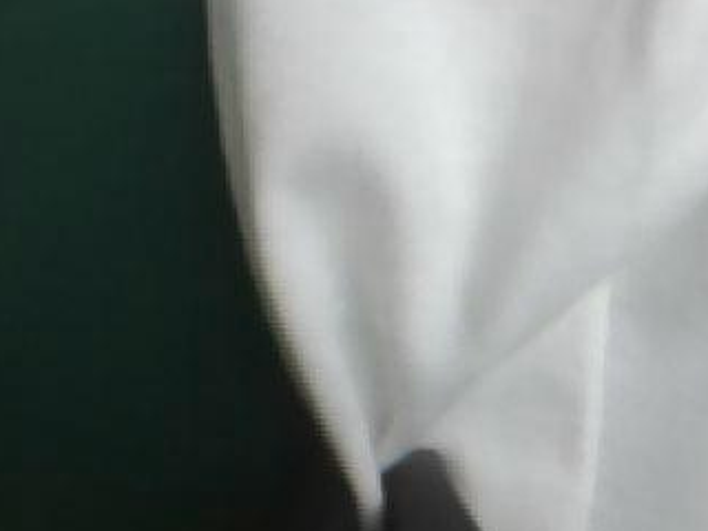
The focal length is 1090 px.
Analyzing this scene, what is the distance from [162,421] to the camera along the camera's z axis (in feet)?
0.385

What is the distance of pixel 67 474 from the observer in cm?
11.8

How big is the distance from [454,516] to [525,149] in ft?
0.132

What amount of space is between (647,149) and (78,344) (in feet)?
0.210

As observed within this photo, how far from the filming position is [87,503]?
11.9 cm

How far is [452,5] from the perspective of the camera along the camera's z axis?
0.115m

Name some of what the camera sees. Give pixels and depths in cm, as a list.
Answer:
- T-shirt [598,98]: 11.6 cm

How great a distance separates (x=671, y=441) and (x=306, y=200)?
1.99 inches

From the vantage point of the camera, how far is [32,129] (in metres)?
0.109

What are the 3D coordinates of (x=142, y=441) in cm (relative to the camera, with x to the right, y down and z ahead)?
(-2.3, 1.9, 11.8)

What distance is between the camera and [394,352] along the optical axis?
11.7cm

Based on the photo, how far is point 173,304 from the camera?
115 millimetres

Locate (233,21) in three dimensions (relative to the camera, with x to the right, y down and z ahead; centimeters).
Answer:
(-1.2, -2.4, 10.8)

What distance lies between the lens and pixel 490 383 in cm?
12.2

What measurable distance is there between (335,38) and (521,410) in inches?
1.81
